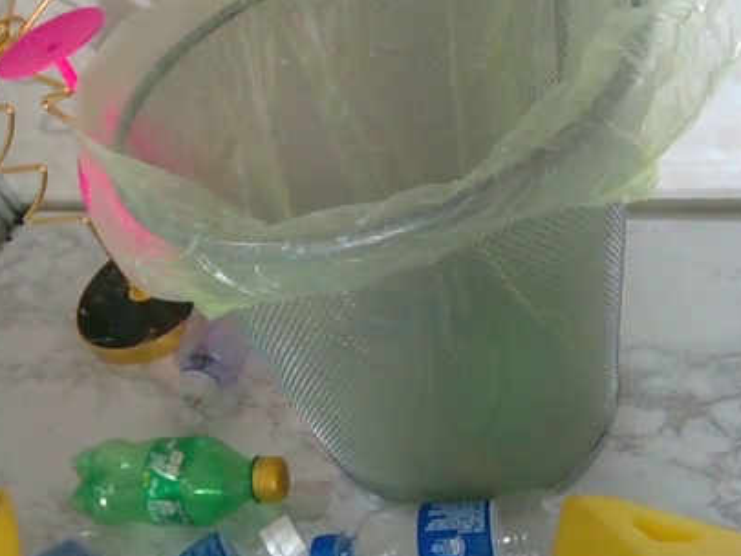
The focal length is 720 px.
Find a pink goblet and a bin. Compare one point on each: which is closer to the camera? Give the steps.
Pink goblet: pixel (53, 48), depth ≈ 44.0 cm
Bin: pixel (463, 300), depth ≈ 29.6 cm
Comparison: 29.6 < 44.0
Answer: bin
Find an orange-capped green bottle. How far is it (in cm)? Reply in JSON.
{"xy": [163, 474], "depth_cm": 49.0}
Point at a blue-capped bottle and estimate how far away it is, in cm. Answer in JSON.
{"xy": [456, 549], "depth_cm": 39.1}
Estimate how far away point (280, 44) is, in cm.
46.0
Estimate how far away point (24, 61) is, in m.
0.437
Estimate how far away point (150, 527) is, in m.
0.526
